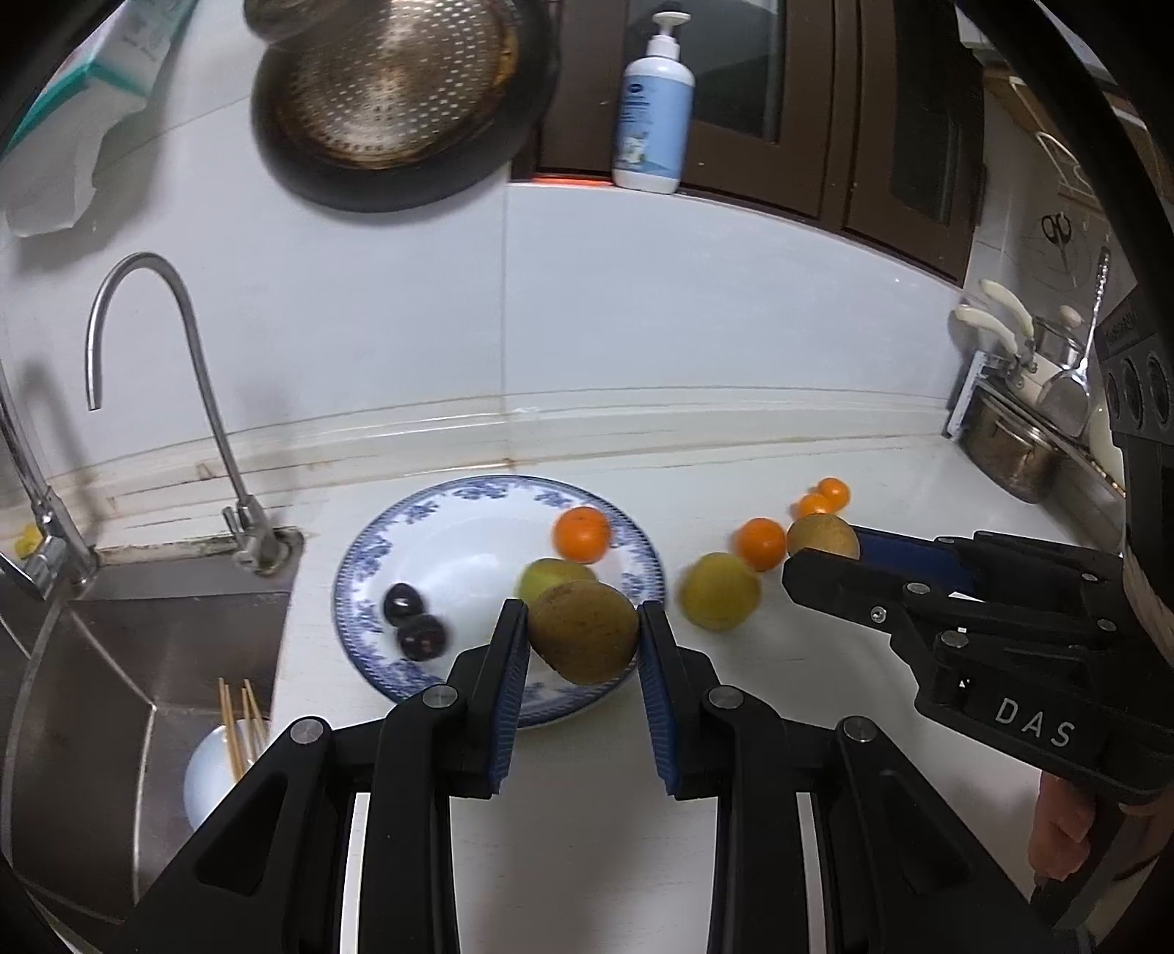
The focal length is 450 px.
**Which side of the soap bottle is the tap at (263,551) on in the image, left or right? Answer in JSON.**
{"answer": "left"}

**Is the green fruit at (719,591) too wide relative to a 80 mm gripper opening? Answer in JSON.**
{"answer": false}

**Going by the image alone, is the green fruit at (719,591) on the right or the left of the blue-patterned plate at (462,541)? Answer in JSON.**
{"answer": "right"}

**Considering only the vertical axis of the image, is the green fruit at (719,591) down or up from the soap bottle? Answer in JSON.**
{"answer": "down"}

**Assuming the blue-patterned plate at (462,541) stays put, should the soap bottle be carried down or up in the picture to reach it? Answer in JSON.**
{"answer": "down"}

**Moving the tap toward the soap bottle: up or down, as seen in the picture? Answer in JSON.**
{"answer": "up"}

